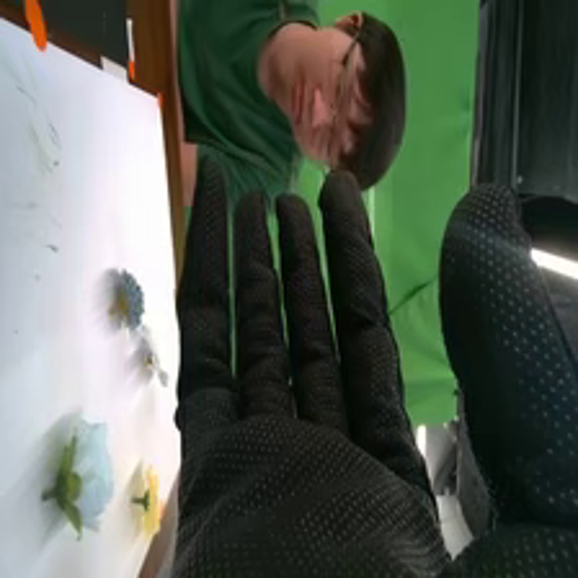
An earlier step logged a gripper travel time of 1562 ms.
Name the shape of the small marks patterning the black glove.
Small round dots
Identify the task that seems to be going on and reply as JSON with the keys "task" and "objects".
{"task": "handling or picking up items from a white table", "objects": "artificial-looking flower heads"}
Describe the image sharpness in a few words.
Somewhat soft and low resolution
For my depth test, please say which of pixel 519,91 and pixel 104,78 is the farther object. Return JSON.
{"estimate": "pixel 519,91"}
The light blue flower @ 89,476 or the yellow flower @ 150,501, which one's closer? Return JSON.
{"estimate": "light blue flower"}
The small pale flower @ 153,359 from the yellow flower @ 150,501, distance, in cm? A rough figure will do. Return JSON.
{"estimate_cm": 9}
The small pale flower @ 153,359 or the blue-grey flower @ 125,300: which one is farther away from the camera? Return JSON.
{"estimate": "small pale flower"}
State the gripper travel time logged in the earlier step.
1562 ms
